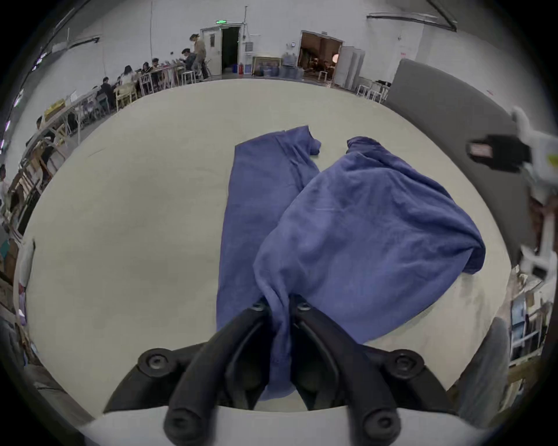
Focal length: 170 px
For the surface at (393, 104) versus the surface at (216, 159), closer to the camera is the surface at (216, 159).
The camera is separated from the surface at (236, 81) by 76 centimeters.
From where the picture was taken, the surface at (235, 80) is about 76 centimeters away.
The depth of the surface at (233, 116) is 38 centimeters.
